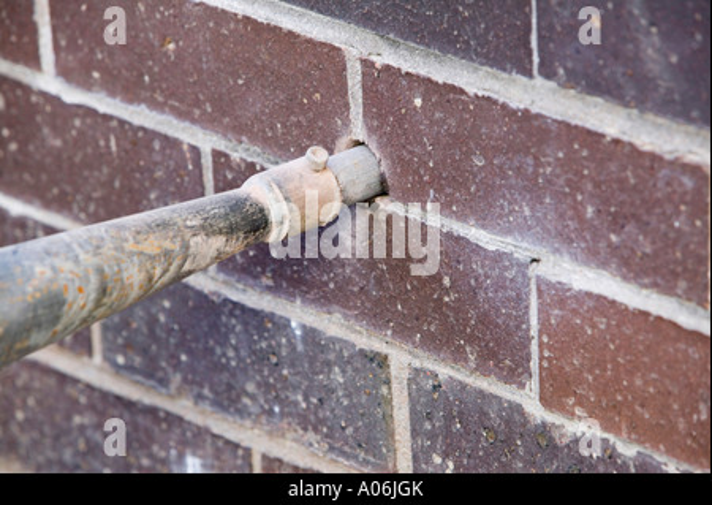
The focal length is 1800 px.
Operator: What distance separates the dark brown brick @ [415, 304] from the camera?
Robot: 99.5 centimetres
